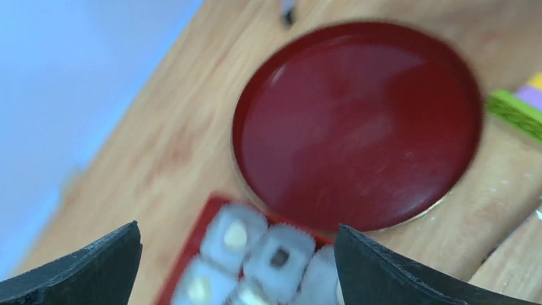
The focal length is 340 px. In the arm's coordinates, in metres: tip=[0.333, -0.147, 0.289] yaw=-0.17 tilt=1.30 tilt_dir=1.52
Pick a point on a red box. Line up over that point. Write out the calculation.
Red box: at (216, 200)
Where the gripper would land: (332, 291)
Error right in the picture ≈ -0.144 m
Error up in the picture ≈ 0.126 m
Picture right, in the arm's axes = (cos(yaw), sin(yaw)) = (cos(-0.17), sin(-0.17)) = (0.986, -0.169)
Picture up, in the arm's axes = (-sin(yaw), cos(yaw)) = (0.169, 0.986)
Move = error right × picture right + error up × picture up = -0.144 × (0.986, -0.169) + 0.126 × (0.169, 0.986) = (-0.121, 0.149) m
Target = tip + move = (0.333, -0.147) + (-0.121, 0.149) = (0.212, 0.002) m
Distance to move = √((-0.121)² + 0.149²) = 0.192 m
Lined up to begin with (within 0.02 m)? 0.192 ≥ 0.02, so no
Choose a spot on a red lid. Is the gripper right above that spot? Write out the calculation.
Red lid: at (359, 111)
Where the gripper would land: (332, 291)
Error right in the picture ≈ 0.057 m
Error up in the picture ≈ 0.224 m
Picture right, in the arm's axes = (cos(yaw), sin(yaw)) = (cos(-0.17), sin(-0.17)) = (0.986, -0.169)
Picture up, in the arm's axes = (-sin(yaw), cos(yaw)) = (0.169, 0.986)
Move = error right × picture right + error up × picture up = 0.057 × (0.986, -0.169) + 0.224 × (0.169, 0.986) = (0.094, 0.211) m
Target = tip + move = (0.333, -0.147) + (0.094, 0.211) = (0.427, 0.064) m
Distance to move = √(0.094² + 0.211²) = 0.231 m
Lined up (within 0.02 m)? 0.231 ≥ 0.02, so no
